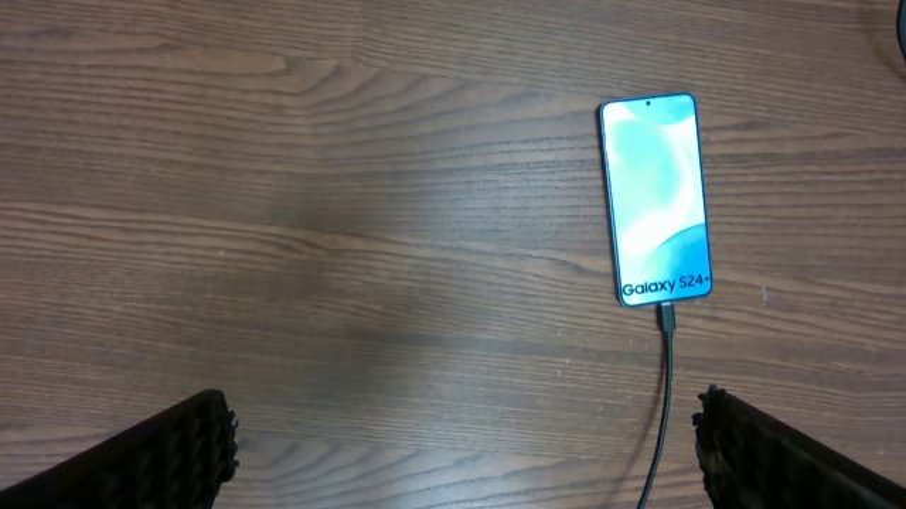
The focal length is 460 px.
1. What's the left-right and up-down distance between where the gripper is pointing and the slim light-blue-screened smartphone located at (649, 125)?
The move is 5.8 in right and 0.4 in up.
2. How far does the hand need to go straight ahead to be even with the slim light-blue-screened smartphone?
Close to 11.1 in.
